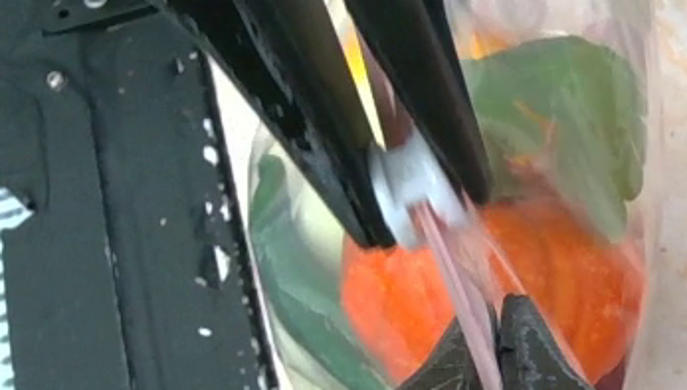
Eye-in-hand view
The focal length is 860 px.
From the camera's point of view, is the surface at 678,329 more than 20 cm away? Yep
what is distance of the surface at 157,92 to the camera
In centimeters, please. 49.7 cm
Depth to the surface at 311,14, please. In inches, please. 3.8 in
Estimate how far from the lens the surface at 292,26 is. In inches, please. 3.7 in
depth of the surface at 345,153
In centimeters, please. 10.6 cm
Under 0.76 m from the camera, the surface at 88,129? Yep
